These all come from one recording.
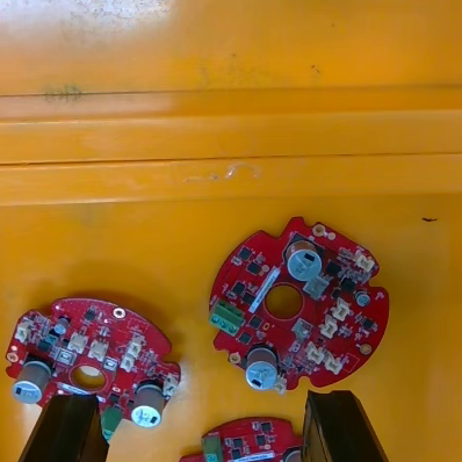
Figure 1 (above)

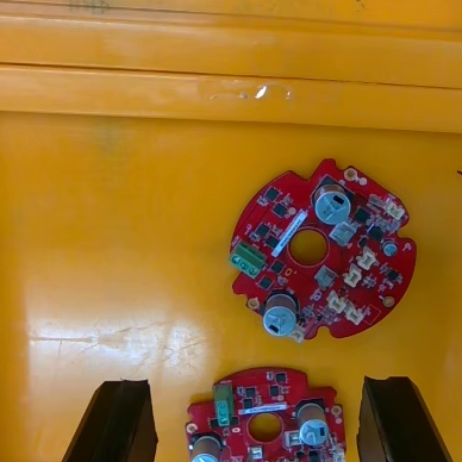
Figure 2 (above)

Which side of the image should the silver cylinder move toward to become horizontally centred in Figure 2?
Left

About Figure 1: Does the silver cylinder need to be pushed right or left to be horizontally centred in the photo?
Right

